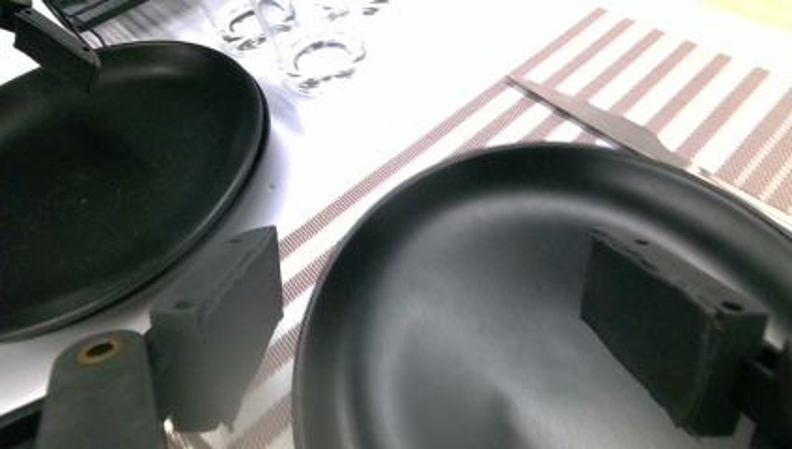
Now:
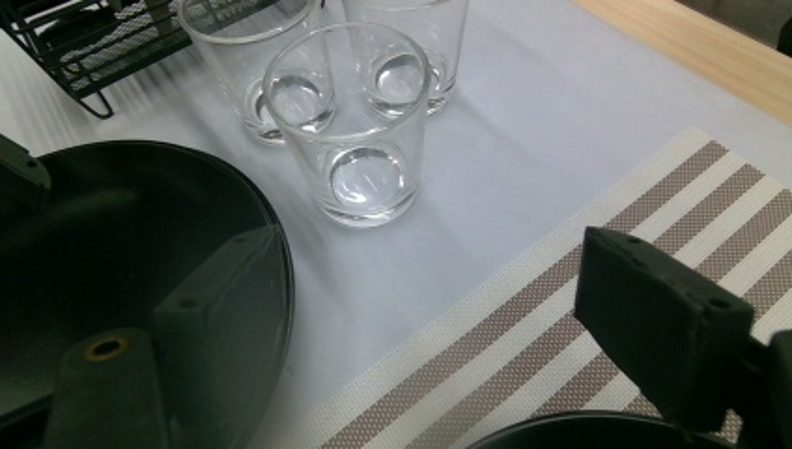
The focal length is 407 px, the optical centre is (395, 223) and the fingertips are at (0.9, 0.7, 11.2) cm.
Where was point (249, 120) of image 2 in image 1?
[225, 34]
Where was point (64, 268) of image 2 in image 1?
[82, 136]
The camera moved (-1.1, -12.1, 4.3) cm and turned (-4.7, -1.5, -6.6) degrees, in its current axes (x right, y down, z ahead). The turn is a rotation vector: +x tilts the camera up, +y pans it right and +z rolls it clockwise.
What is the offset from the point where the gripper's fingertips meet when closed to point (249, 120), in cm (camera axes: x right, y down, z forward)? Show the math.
Match in image 1: (225, 34)
Lens distortion: small
Corrected for the turn = (225, 34) rotated by (4.7, 1.5, 6.6) degrees = (256, -25)
Parallax in y = -25 − 120 = -145 px
Pixels from centre = -25 − 223 = -248 px
Depth = (focal length × move down − pixels from centre × move ahead) ÷ parallax = (407 × (-12.1) − (-248) × 4.3) ÷ (-145) = (-4924.7 − (-1066.4)) ÷ (-145) = -3858.3 ÷ (-145) = 26.6 cm
Right of the camera = (x − centre x) × depth ÷ focal length = (249 − 395) × 26.6 ÷ 407 = -9.5 cm
Down from the camera = (y − centre y) × depth ÷ focal length = (120 − 223) × 26.6 ÷ 407 = -6.7 cm
From the fingertips = (right, down, depth) − fingertips = (-9.5, -6.7, 26.6) − (0.9, 0.7, 11.2) = (-10.4, -7.4, 15.4) cm
Between the fingers? no
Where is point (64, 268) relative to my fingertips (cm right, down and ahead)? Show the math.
Match in image 1: (82, 136)
Lens distortion: small
Corrected for the turn = (82, 136) rotated by (4.7, 1.5, 6.6) degrees = (105, 67)
Parallax in y = 67 − 268 = -201 px
Pixels from centre = 67 − 223 = -156 px
Depth = (focal length × move down − pixels from centre × move ahead) ÷ parallax = (407 × (-12.1) − (-156) × 4.3) ÷ (-201) = (-4924.7 − (-670.8)) ÷ (-201) = -4253.9 ÷ (-201) = 21.2 cm
Right of the camera ≈ -17.4 cm
Down from the camera ≈ 2.4 cm
From the fingertips = (right, down, depth) − fingertips = (-17.4, 2.4, 21.2) − (0.9, 0.7, 11.2) = (-18.3, 1.7, 10.0) cm
Between the fingers? no
